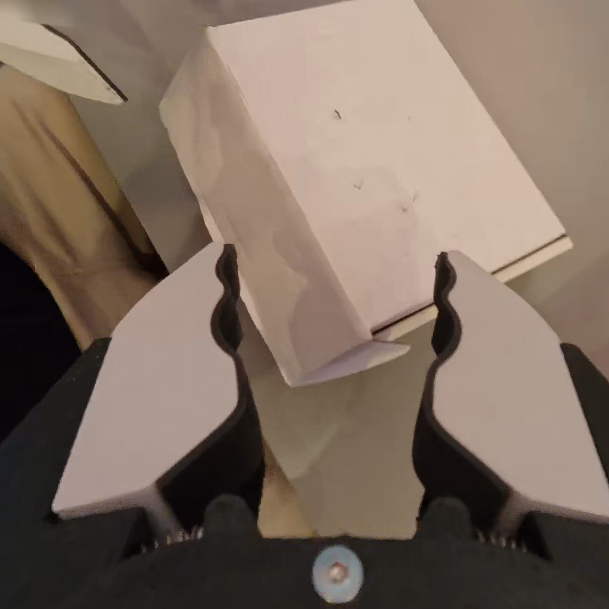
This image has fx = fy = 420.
Which is closer: the box at pixel (378, 160), point (354, 413)?
the box at pixel (378, 160)
How much distance separates the camera from point (41, 355) (cm)? No need to be exact. Say it as you would aloud.
twenty-six centimetres
How far is point (496, 84) from me, looking through this camera (cm)? No need to be exact. Say it as you would aloud.
twenty-four centimetres
Tell me: point (351, 330) or point (283, 34), which is nearer the camera?
point (351, 330)
Any idea how far point (496, 84) is from the box at pixel (378, 160) (cm)? No need to be exact. Say it as you would aloud.
thirteen centimetres
Depth reading at point (313, 219) (cm)? No need to be exact. Say it as you would aloud.
sixteen centimetres
What depth would a depth sensor at the camera report for point (594, 437) (cm)? No need to be exact. Say it as you would aloud.
seven centimetres
